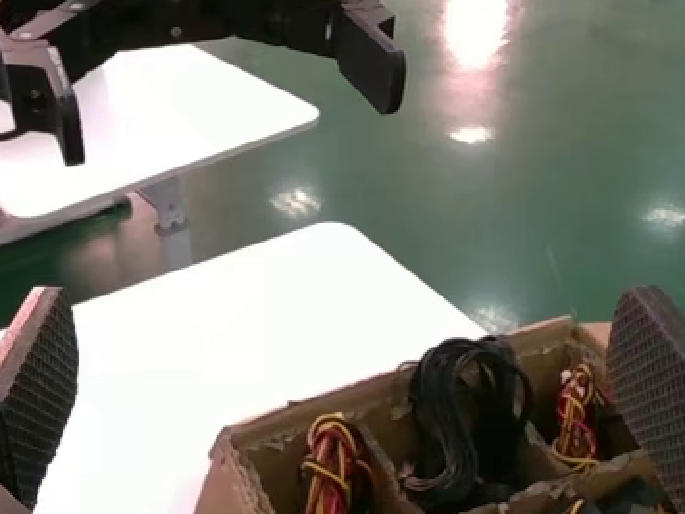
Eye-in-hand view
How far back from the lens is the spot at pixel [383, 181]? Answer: approximately 252.1cm
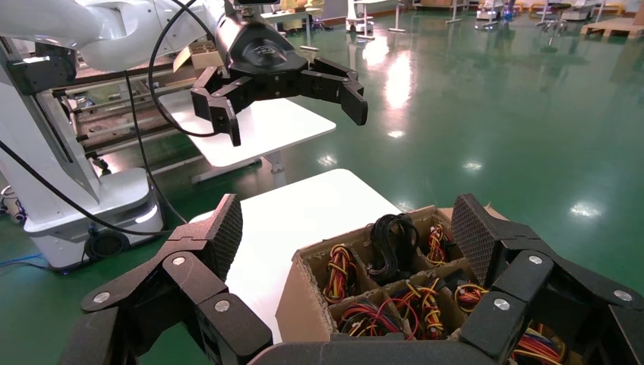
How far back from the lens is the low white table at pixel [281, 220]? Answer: approximately 94.4cm
